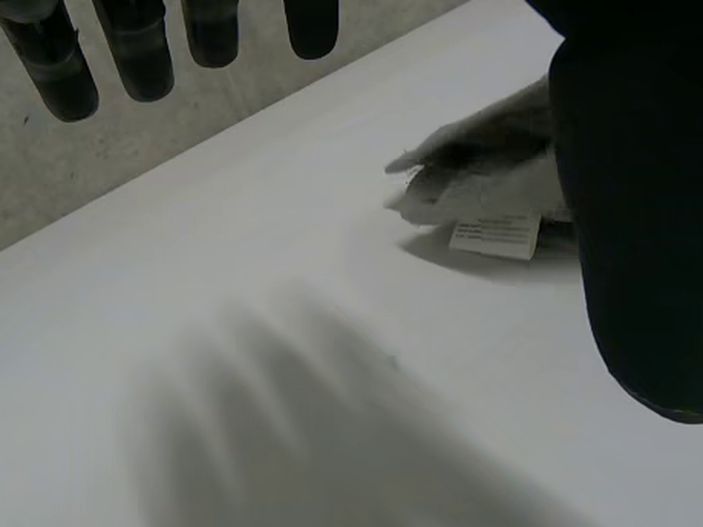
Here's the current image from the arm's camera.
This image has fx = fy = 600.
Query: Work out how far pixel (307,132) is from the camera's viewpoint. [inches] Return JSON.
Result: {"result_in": 21.4}
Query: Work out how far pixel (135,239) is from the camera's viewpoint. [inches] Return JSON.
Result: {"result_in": 18.2}
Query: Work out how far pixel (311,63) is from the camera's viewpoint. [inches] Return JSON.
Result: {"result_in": 28.5}
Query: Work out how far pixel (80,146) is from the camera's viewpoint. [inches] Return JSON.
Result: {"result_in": 24.4}
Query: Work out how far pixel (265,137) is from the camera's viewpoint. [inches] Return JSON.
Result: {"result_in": 23.0}
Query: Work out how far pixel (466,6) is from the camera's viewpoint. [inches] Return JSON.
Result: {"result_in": 30.9}
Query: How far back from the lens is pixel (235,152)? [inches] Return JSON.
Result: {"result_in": 22.9}
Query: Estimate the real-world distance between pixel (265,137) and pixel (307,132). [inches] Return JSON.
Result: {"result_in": 2.3}
